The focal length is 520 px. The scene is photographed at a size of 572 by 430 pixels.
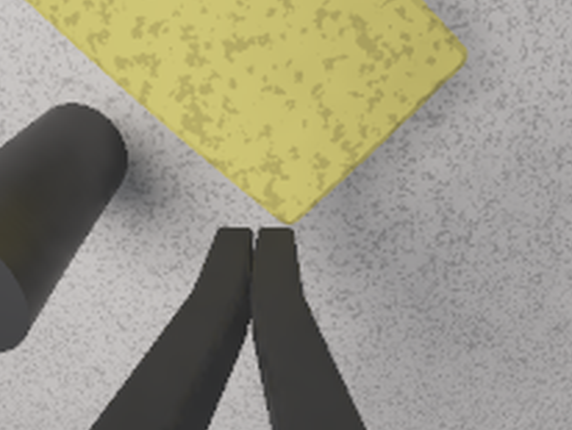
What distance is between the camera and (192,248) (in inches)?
6.82

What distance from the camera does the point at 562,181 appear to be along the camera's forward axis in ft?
0.53

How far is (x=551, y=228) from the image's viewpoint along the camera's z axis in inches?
6.69

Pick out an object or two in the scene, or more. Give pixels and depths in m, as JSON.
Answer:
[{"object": "cylinder", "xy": [12, 228], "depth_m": 0.094}, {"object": "sponge", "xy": [231, 1], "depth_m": 0.098}]

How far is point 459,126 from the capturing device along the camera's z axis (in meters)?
0.15

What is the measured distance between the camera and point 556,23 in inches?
5.29
